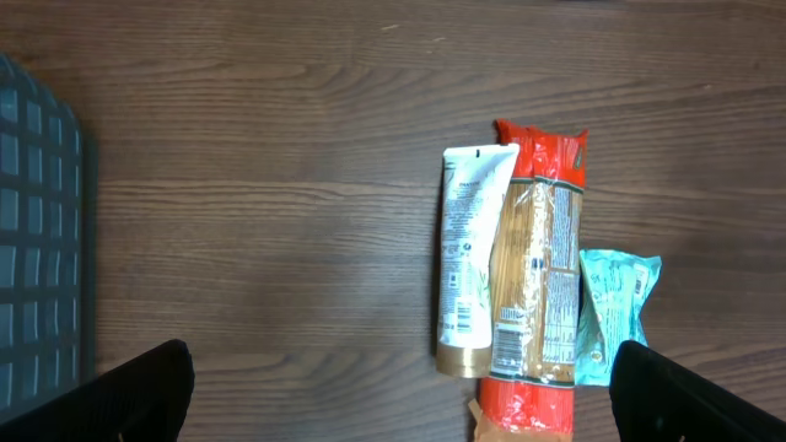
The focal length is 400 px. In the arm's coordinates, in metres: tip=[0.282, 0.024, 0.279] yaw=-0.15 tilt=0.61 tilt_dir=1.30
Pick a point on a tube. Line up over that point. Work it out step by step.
Tube: pixel (479, 166)
Spot straight below the gripper: (366, 303)
Error right in the image ≈ 0.102 m
Error up in the image ≈ 0.129 m
Image right, in the arm's axes = (cos(yaw), sin(yaw)) = (cos(-0.15), sin(-0.15)) = (0.989, -0.149)
Image up, in the arm's axes = (-sin(yaw), cos(yaw)) = (0.149, 0.989)
Move = error right × image right + error up × image up = 0.102 × (0.989, -0.149) + 0.129 × (0.149, 0.989) = (0.120, 0.112) m
Goal = tip + move = (0.282, 0.024) + (0.120, 0.112) = (0.402, 0.136) m
Distance to move = √(0.120² + 0.112²) = 0.164 m
Lined up to begin with (within 0.02 m)? 0.164 ≥ 0.02, so no
